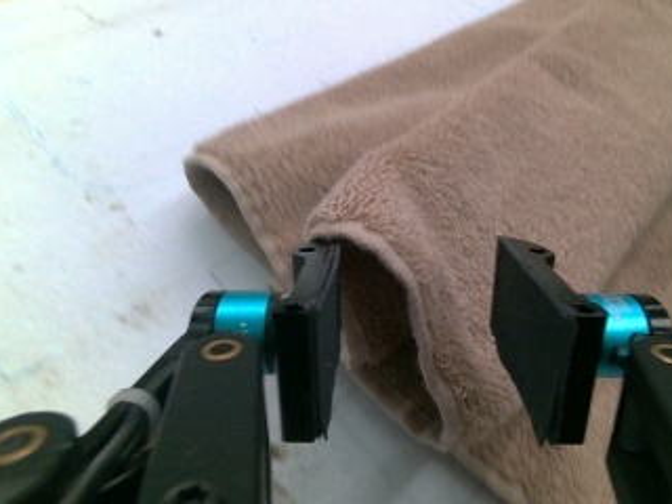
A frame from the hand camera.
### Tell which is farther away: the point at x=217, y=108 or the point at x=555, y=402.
Probably the point at x=217, y=108.

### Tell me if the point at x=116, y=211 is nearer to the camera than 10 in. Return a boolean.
True

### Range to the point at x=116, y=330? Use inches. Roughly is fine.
6 in from the camera.

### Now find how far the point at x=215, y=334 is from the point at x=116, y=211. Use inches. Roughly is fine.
About 6 in apart.

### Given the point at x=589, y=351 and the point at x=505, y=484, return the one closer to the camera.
The point at x=589, y=351, it seems.

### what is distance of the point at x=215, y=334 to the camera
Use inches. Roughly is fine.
About 3 in.

